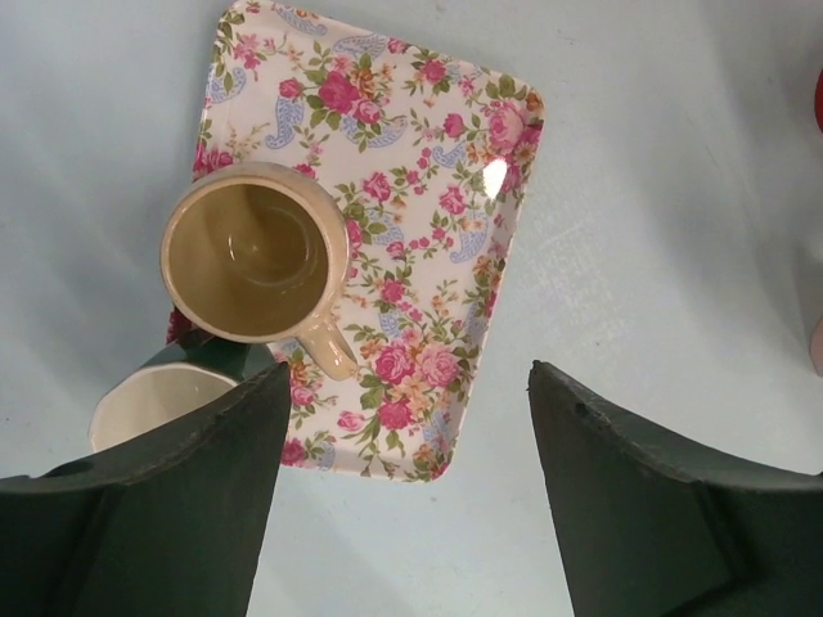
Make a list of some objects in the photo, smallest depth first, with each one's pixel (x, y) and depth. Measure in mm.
dark green mug: [190, 373]; 237 mm
beige mug: [253, 252]; 321 mm
floral tray: [426, 156]; 341 mm

